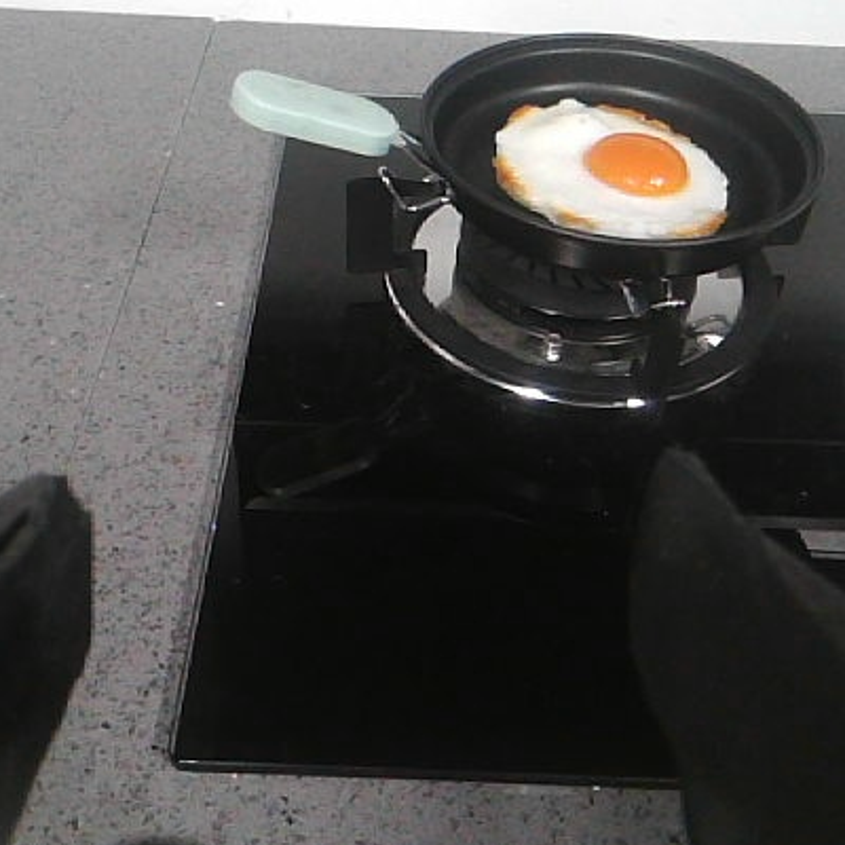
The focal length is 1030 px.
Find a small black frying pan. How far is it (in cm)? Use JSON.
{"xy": [639, 70], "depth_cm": 48.5}
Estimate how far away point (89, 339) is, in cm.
45.4
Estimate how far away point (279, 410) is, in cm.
42.0
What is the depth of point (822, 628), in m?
0.084
